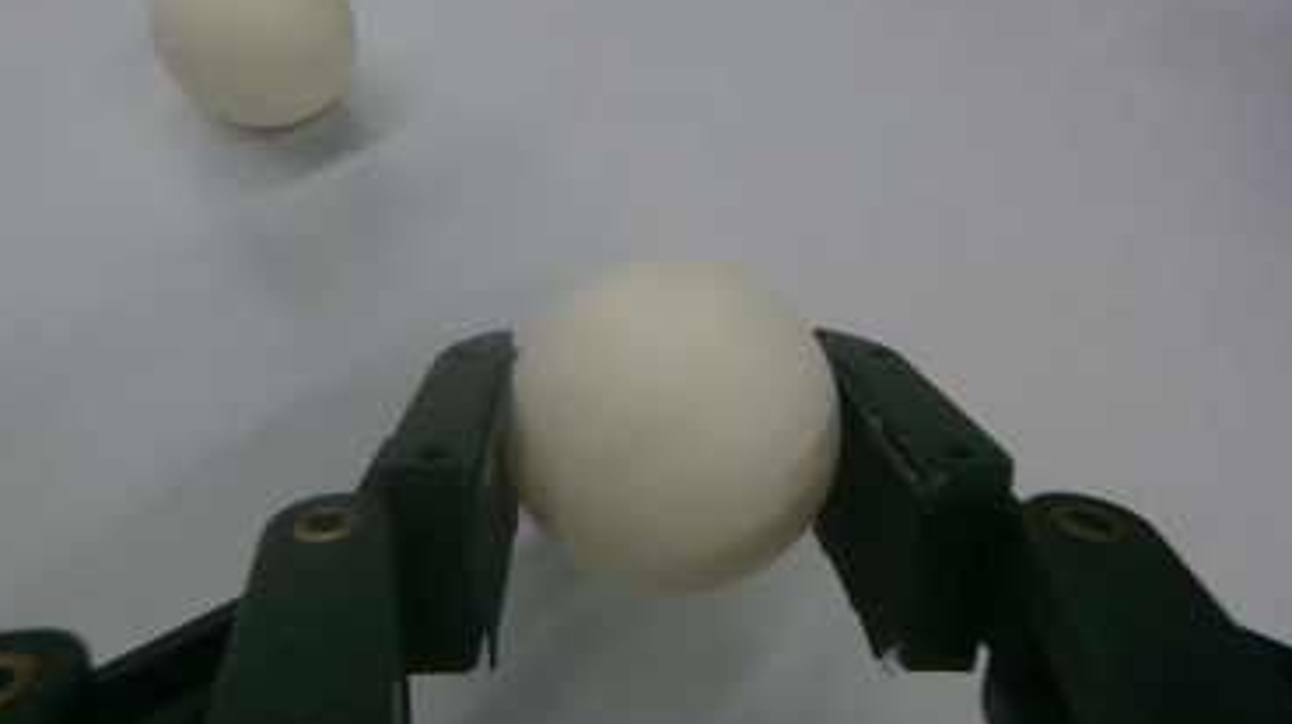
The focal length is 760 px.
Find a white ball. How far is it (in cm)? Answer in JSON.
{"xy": [674, 438], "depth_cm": 6.7}
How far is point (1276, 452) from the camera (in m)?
0.166
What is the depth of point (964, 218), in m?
0.189
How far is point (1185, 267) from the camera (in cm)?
19.3
